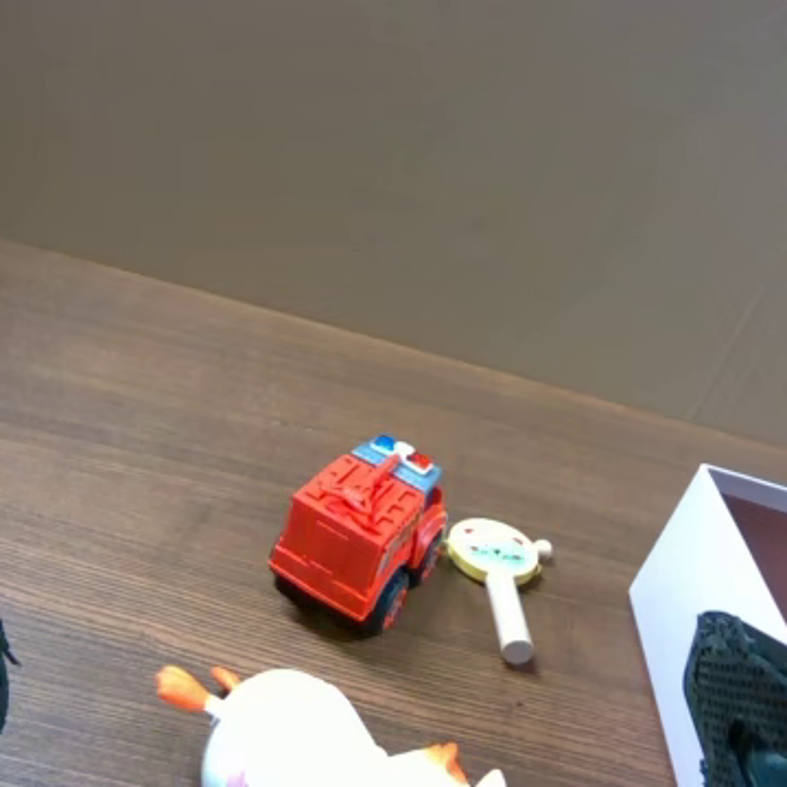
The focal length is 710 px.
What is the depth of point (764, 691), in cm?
7.8
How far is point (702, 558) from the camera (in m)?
0.329
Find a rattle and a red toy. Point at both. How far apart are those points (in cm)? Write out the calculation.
Rattle: at (492, 554), depth ≈ 38.8 cm
Red toy: at (366, 521), depth ≈ 29.8 cm
Offset across the image ≈ 7.9 cm
Depth offset = 38.8 - 29.8 = 9.0 cm
Distance = sqrt(offset across the image^2 + depth offset^2) = sqrt(7.9^2 + 9.0^2) = 12.0 cm
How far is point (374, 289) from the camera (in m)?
0.610
